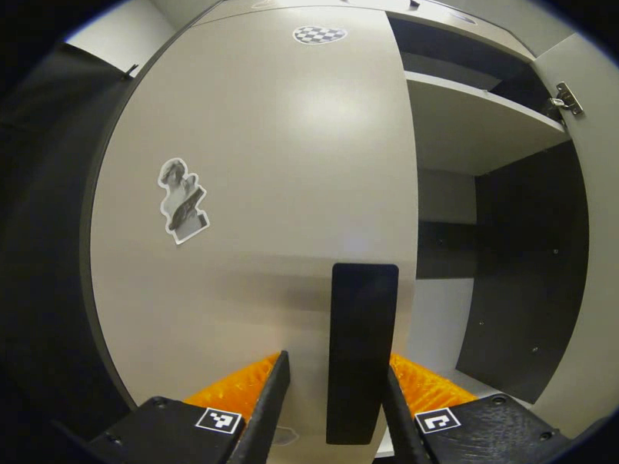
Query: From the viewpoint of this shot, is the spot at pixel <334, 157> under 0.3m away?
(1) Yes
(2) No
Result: (1)
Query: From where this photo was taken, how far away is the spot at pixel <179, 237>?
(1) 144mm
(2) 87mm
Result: (1)
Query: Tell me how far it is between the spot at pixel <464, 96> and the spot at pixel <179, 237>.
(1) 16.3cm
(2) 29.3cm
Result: (2)
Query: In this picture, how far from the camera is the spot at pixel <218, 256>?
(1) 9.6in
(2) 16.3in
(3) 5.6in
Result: (3)
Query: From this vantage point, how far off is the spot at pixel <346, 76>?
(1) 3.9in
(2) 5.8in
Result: (2)
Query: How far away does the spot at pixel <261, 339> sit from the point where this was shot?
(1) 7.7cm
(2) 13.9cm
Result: (2)
